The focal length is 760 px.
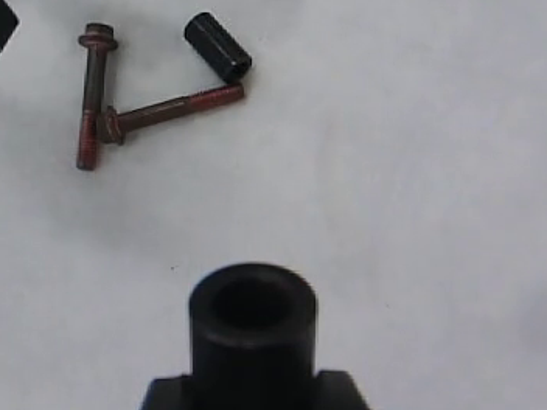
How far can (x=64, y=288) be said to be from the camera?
0.374m

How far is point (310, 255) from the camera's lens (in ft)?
1.179

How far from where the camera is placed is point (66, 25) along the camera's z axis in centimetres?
40.5

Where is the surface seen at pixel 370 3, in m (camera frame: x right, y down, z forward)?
(0.048, -0.099, 0.381)

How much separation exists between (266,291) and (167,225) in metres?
0.267

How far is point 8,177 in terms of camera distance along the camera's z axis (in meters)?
0.391

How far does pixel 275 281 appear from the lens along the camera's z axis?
11.0 cm

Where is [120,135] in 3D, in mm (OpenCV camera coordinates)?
(-77, -35, 380)

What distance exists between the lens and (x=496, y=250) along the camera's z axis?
1.139 feet

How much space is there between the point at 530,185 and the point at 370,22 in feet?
0.358

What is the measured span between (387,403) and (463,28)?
7.03 inches

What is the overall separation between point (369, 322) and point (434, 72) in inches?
4.82

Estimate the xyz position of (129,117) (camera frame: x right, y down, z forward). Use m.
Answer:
(-0.071, -0.043, 0.376)

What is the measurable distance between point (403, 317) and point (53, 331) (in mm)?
167

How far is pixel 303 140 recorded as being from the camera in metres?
0.371

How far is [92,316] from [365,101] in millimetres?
168

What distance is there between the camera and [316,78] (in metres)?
0.377

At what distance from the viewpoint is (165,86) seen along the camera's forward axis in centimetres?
38.8

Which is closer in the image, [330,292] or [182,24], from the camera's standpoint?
[330,292]
